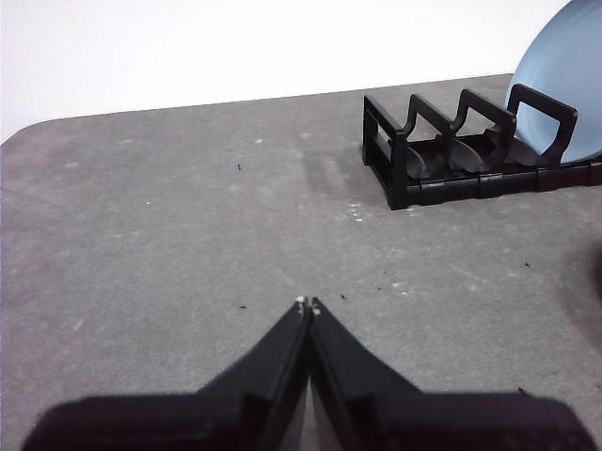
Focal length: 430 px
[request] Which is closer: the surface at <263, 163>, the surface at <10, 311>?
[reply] surface at <10, 311>
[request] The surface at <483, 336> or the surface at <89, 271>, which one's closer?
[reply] surface at <483, 336>
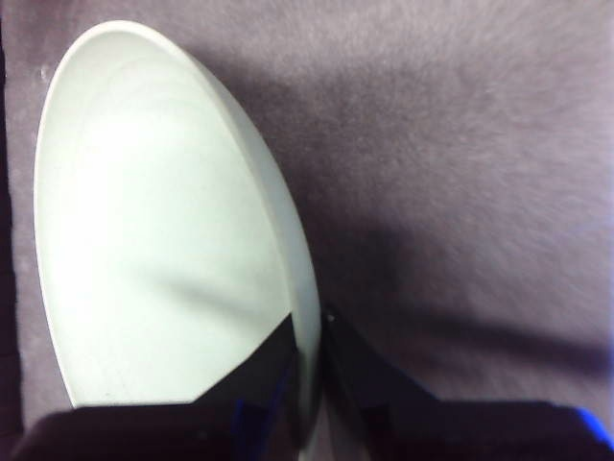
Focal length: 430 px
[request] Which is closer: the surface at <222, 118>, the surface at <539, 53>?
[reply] surface at <222, 118>
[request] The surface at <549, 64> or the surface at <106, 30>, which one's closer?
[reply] surface at <549, 64>
